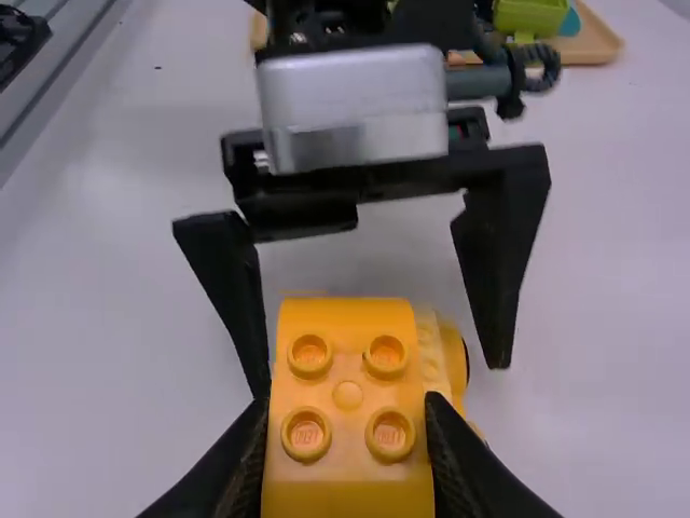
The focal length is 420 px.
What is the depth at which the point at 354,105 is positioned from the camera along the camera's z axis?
0.308 feet

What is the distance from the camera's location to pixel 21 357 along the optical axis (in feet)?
0.70

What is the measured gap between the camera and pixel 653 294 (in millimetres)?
243

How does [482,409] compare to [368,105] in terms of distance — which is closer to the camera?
[368,105]

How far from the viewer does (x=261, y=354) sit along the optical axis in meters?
0.16

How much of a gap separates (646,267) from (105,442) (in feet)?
1.02

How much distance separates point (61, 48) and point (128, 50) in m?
0.06

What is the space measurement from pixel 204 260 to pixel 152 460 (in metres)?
0.10

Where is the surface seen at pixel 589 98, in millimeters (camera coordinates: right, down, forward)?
(221, -151, 382)

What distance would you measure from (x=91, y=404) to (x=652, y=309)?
0.30m

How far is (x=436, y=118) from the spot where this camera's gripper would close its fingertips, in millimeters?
71

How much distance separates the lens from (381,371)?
0.09 meters

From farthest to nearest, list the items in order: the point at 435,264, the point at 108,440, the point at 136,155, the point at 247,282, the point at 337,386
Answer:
the point at 136,155 > the point at 435,264 > the point at 108,440 > the point at 247,282 > the point at 337,386

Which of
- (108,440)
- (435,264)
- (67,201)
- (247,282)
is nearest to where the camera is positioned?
(247,282)

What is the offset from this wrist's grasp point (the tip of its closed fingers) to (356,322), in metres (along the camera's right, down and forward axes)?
(0.002, -0.022, 0.001)

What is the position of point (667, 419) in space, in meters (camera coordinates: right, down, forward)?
(0.151, 0.073, 0.197)

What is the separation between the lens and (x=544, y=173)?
15.3 centimetres

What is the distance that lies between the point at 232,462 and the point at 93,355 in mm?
187

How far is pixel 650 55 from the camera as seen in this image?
0.44 meters

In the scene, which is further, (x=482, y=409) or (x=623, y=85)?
(x=623, y=85)

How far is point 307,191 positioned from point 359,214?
108mm

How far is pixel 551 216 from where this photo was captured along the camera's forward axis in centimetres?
28.4

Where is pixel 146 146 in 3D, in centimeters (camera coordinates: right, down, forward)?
(-15.6, -9.2, 32.7)

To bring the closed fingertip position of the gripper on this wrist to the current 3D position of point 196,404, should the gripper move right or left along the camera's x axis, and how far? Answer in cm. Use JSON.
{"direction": "left", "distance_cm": 7.2}

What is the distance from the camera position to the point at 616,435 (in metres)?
0.19

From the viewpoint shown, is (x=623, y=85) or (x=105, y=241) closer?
(x=105, y=241)

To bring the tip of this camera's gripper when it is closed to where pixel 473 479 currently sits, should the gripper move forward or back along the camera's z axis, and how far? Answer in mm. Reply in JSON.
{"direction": "back", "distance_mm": 35}
